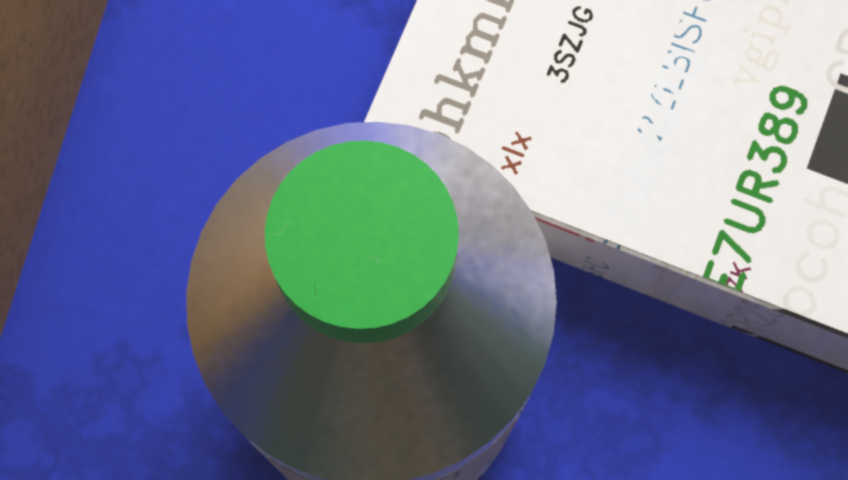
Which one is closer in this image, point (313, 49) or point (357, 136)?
point (357, 136)

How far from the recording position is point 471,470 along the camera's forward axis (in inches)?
12.23

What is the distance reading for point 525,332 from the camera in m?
0.26

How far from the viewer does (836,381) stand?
1.257 ft

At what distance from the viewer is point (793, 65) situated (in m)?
0.37

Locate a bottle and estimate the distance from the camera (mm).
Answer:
(372,305), 224 mm

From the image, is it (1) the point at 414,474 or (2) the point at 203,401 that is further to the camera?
(2) the point at 203,401

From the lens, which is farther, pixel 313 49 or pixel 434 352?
pixel 313 49

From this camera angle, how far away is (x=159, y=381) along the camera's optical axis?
1.255 feet

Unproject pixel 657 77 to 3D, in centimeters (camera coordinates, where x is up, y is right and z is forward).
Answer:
(4.1, 5.9, 36.8)

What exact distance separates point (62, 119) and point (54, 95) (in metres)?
0.01

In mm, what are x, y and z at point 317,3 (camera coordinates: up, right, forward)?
(66, -30, 408)

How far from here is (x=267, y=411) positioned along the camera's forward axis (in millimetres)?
260

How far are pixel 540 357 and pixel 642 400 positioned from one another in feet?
0.39

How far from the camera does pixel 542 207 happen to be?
36.0cm

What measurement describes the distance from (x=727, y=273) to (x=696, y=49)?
5.8 cm

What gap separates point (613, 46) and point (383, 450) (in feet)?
0.49

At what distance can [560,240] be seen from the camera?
37.2 cm
